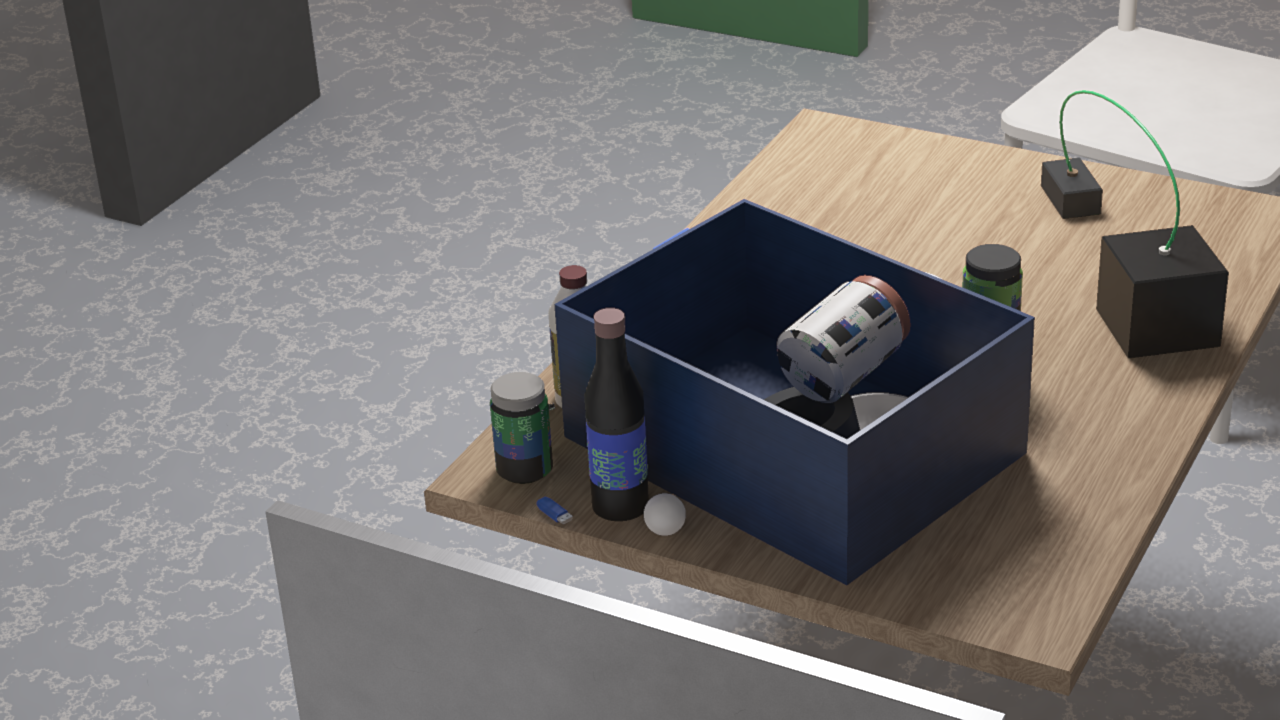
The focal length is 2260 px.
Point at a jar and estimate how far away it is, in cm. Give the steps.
Pixel: (521, 428)
Edges: (516, 372), (525, 483)
Size in pixels = sqrt((525 - 516)^2 + (483 - 372)^2) = 111 px
Real size ≈ 12.0 cm
Distance from the camera = focal length * real size / size in pixels = 2260 * 12.0 / 111 = 244.3 cm
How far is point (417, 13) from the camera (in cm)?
504.3
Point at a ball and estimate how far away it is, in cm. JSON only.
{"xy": [664, 514], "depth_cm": 228.9}
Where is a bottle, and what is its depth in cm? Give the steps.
Pixel: (615, 425)
Edges: (586, 416), (644, 412)
Size in pixels = sqrt((644 - 586)^2 + (416 - 412)^2) = 58 px
Real size ≈ 5.9 cm
Distance from the camera = focal length * real size / size in pixels = 2260 * 5.9 / 58 = 229.9 cm
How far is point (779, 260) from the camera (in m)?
2.553
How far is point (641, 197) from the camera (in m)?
4.271
